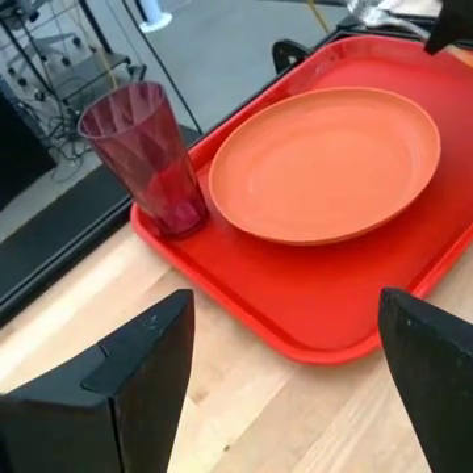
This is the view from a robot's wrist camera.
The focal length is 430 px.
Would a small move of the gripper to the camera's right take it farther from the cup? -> yes
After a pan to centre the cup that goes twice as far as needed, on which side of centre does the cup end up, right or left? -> right
